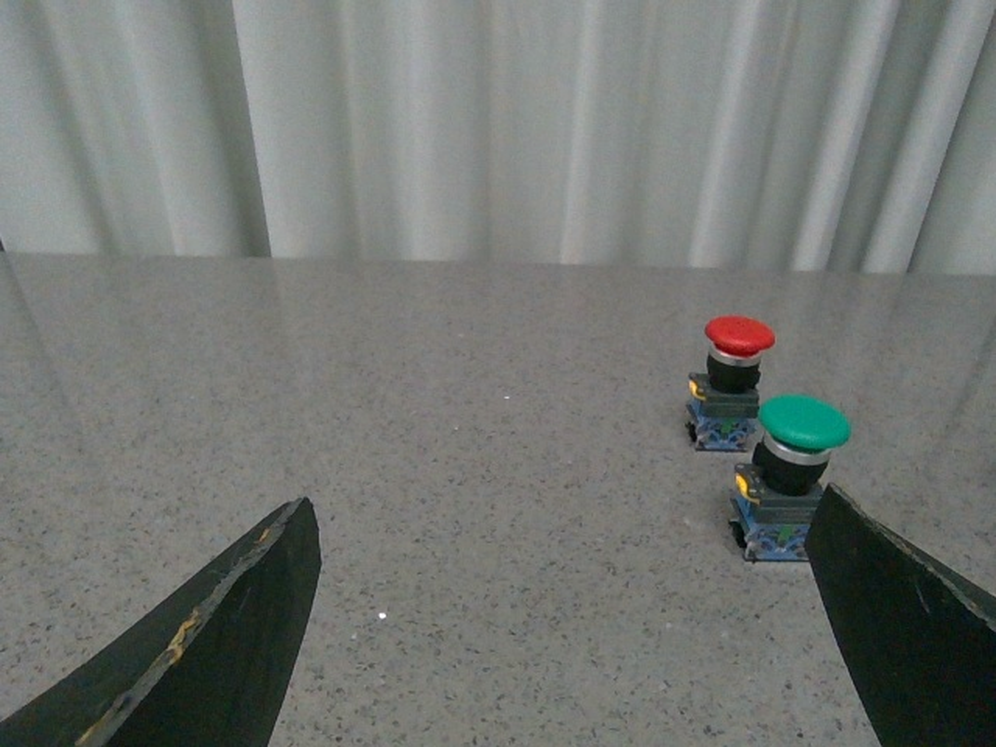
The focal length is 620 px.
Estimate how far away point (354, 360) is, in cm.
47.9
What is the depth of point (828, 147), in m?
0.610
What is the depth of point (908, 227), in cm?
64.3
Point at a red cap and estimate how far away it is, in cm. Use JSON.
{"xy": [738, 335], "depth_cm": 34.9}
